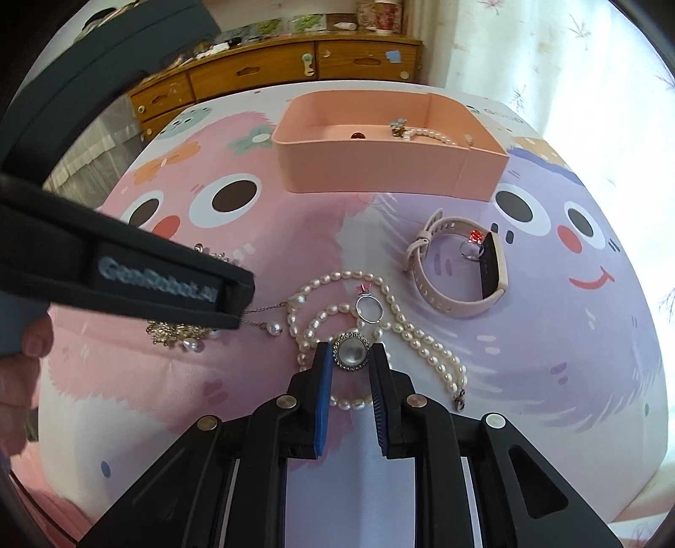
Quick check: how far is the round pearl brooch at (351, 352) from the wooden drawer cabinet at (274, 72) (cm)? Roughly 101.7 cm in a straight line.
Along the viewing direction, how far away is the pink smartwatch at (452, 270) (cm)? Maybe 15.5 cm.
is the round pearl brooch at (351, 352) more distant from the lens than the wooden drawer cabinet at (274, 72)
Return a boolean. false
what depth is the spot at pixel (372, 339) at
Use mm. I'd estimate 133 mm.
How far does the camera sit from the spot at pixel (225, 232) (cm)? Roughly 16.9 cm from the viewpoint.
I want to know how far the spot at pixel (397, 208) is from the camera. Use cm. 18.1 cm.
